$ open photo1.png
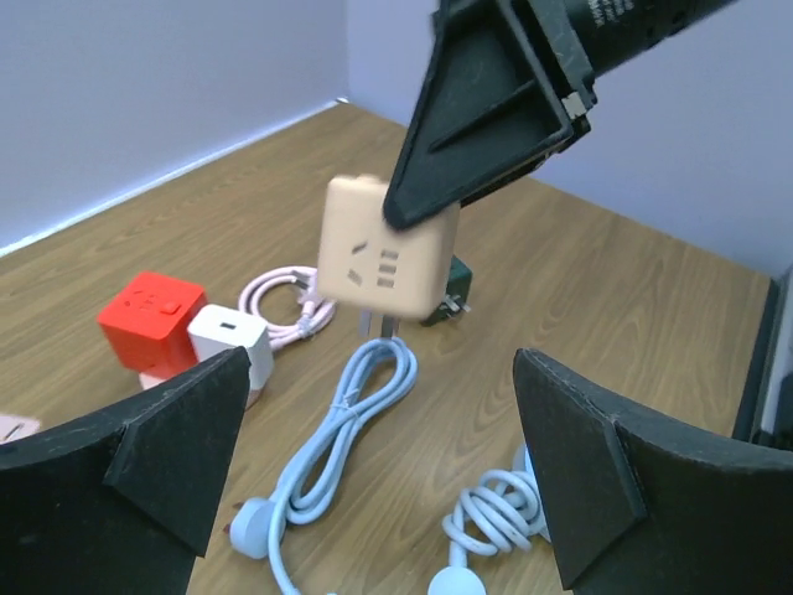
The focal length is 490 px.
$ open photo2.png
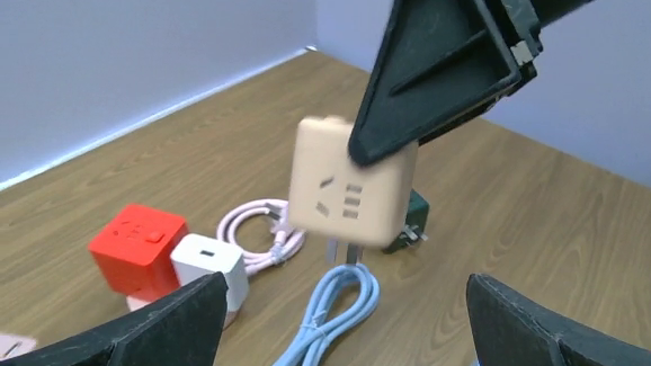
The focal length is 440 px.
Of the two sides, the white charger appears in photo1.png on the left.
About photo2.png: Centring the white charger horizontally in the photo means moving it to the right.
